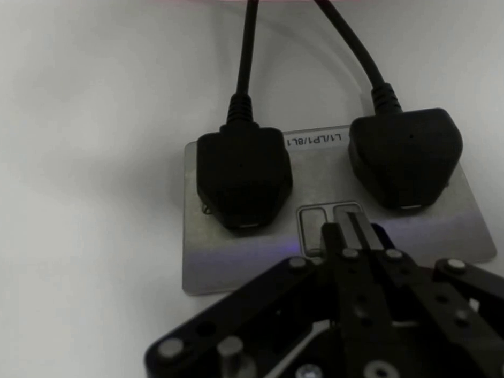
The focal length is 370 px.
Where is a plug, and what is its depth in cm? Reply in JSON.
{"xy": [406, 143], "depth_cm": 17.1}
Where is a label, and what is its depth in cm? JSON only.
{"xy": [325, 138], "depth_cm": 20.7}
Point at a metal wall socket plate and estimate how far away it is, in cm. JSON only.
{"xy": [440, 231], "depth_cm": 17.7}
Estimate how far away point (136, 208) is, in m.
0.19
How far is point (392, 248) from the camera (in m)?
0.14
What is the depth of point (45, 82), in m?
0.24
